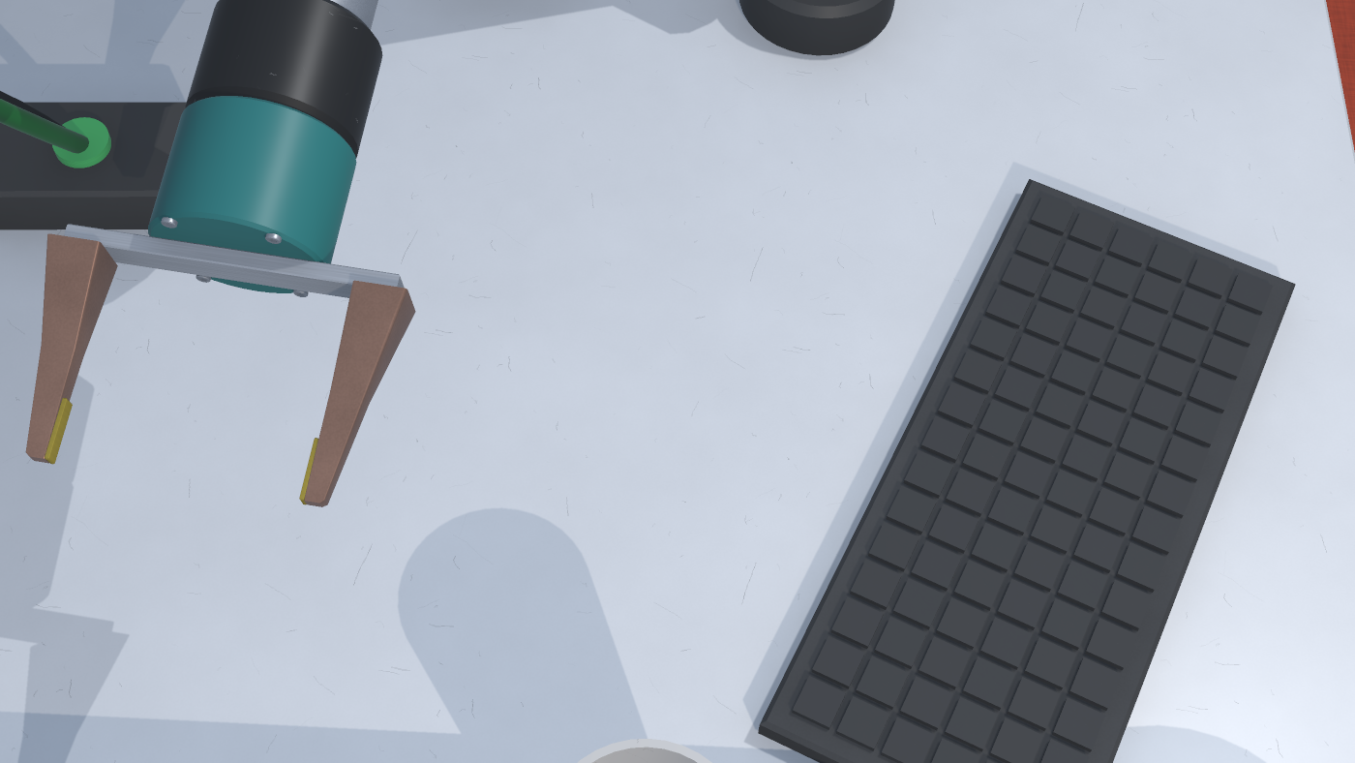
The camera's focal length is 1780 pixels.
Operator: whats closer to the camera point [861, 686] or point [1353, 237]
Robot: point [861, 686]
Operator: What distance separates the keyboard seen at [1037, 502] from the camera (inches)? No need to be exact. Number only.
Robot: 29
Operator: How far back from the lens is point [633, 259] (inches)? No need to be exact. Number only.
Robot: 33
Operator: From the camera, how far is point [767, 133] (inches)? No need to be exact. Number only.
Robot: 34
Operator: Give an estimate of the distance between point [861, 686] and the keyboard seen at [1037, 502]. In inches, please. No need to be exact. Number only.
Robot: 4
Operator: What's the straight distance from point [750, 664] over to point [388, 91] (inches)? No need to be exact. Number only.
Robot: 13
